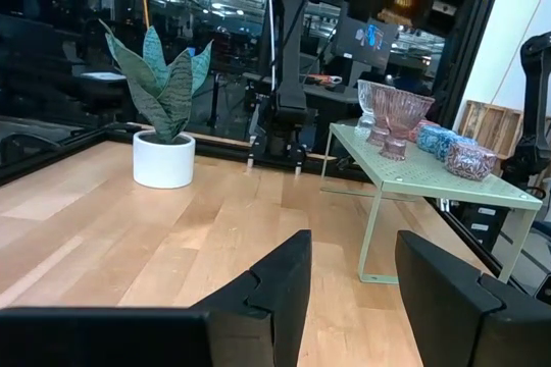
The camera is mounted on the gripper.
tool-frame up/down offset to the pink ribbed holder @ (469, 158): 57mm down
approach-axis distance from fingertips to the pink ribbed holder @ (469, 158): 322mm
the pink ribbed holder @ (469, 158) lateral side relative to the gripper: right
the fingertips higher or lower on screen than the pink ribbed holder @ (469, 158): lower
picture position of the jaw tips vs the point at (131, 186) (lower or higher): lower
